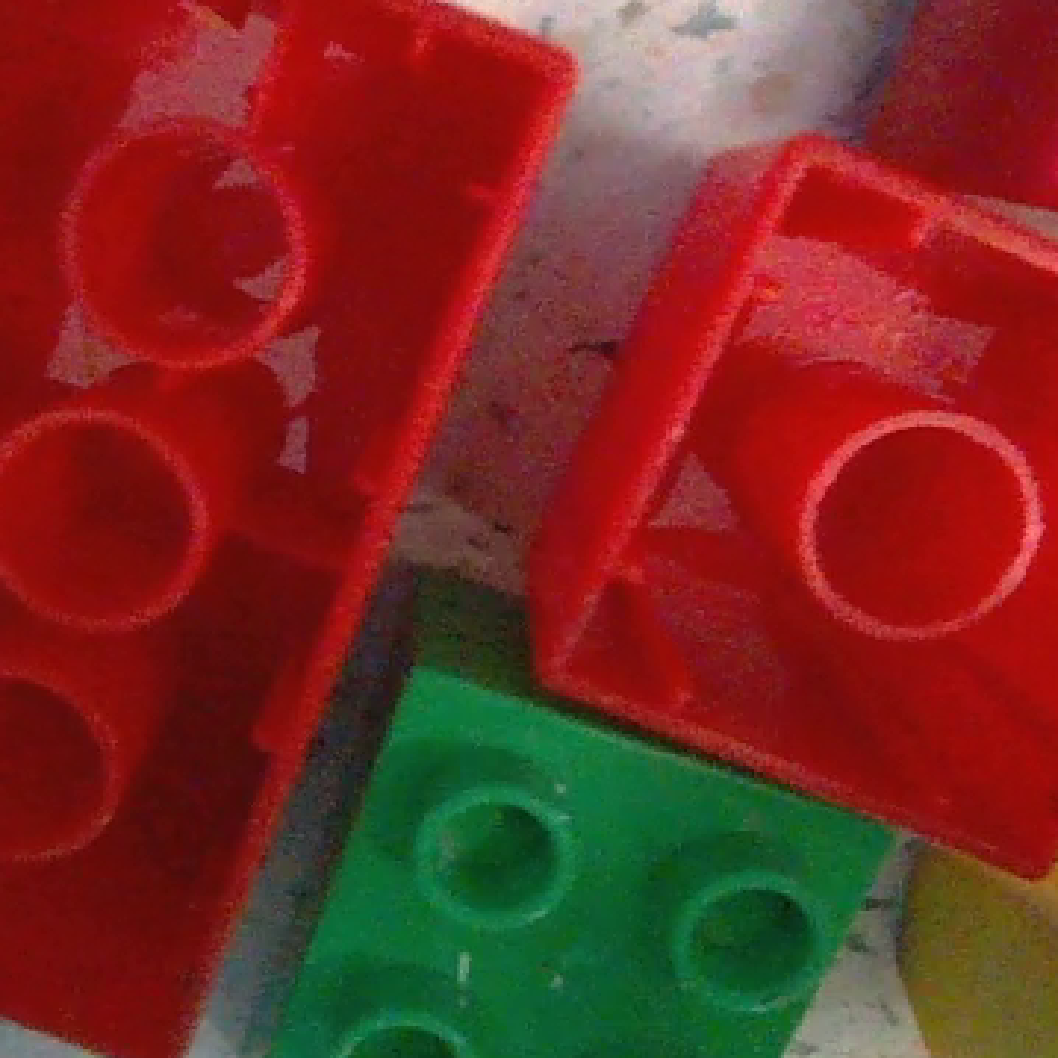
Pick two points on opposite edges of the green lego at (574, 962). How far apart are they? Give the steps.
Actual size ≈ 3.1 cm
Opposite edges: (330, 880), (791, 1035)
Apparent size = sqrt((791 - 330)^2 + (1035 - 880)^2) = 486 px
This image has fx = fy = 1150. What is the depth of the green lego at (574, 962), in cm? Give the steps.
Distance = focal length * actual size / apparent size = 1150 * 3.1 / 486 = 7.3 cm
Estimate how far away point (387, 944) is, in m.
0.07
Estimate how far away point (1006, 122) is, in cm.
6.3
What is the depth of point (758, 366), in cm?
7.6
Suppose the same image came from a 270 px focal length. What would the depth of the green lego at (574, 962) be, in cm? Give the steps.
Distance = focal length * actual size / apparent size = 270 * 3.1 / 486 = 1.7 cm
